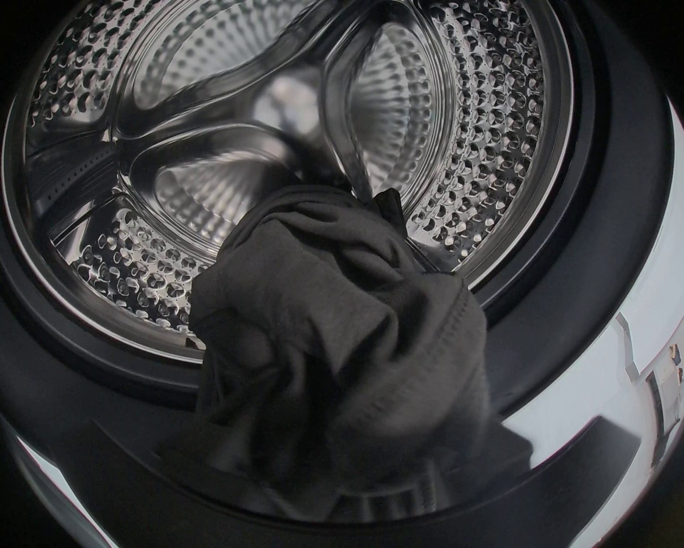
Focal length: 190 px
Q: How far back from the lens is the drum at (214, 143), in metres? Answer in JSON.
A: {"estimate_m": 0.169}
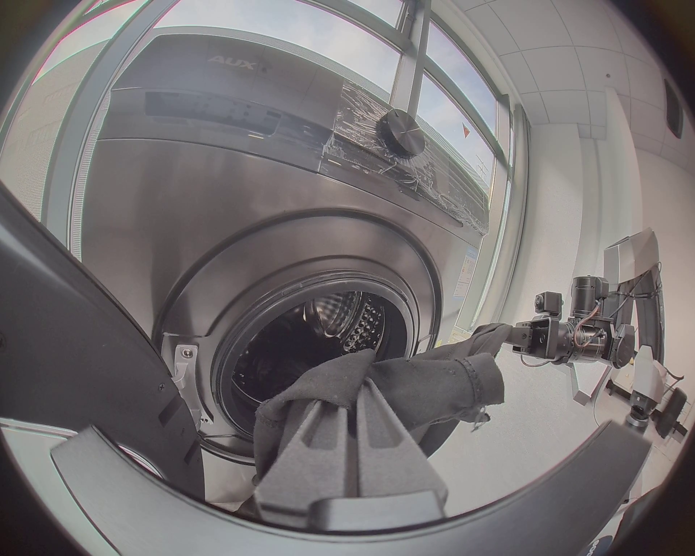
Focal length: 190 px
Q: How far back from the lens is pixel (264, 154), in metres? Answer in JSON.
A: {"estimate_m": 0.127}
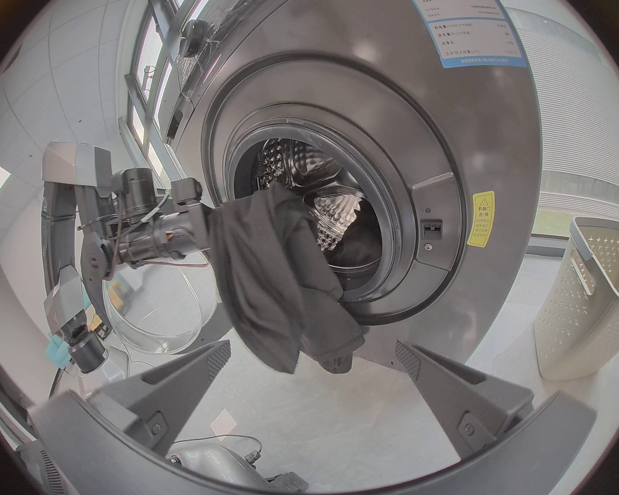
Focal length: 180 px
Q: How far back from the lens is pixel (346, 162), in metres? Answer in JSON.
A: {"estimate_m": 0.163}
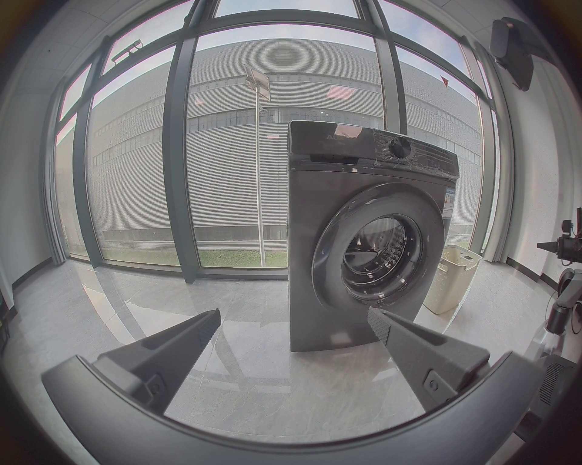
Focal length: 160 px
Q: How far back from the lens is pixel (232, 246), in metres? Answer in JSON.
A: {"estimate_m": 1.105}
